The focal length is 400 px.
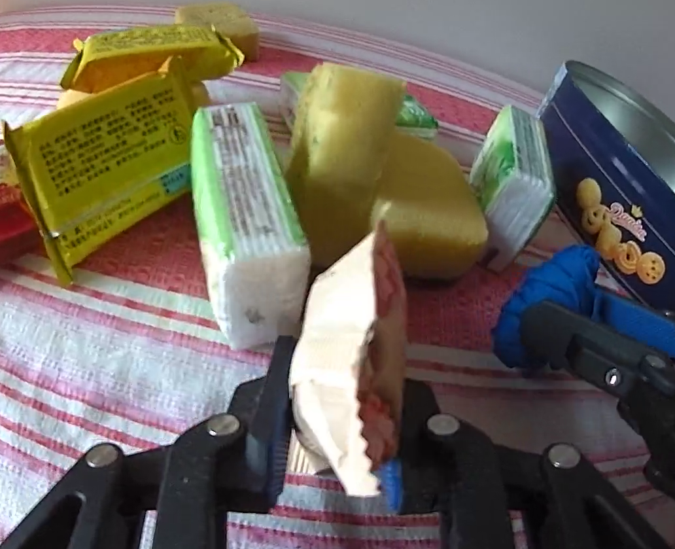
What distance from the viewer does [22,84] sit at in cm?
17.5

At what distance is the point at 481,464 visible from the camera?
0.223 feet

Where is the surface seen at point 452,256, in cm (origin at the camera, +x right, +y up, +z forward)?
(4.1, 0.6, 13.8)

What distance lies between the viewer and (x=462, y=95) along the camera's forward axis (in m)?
0.280

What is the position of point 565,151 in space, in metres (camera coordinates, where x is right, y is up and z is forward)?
(0.139, 0.073, 0.207)

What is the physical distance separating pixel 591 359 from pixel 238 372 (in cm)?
10.7

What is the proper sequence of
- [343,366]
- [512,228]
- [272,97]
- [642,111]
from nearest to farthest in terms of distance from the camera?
[343,366] → [512,228] → [272,97] → [642,111]

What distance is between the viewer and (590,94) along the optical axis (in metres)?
0.289

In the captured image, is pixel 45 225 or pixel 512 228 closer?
pixel 45 225

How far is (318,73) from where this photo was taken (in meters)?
0.116

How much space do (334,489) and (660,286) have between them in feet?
0.639

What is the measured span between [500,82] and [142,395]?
0.378m

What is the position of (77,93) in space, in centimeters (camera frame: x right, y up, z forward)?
(-11.0, 7.5, 13.1)

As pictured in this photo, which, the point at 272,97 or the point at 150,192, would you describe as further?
the point at 272,97

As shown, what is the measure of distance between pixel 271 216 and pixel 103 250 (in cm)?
7.3

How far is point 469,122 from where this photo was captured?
25.4cm

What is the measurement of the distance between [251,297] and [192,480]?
0.172 feet

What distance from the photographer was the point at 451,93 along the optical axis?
27.9cm

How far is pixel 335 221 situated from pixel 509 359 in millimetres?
80

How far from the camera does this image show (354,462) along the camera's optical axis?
70mm

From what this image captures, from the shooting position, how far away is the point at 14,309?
0.347 feet

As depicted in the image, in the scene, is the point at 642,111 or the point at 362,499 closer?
the point at 362,499

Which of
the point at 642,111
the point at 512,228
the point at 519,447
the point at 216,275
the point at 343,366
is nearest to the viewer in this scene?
the point at 343,366
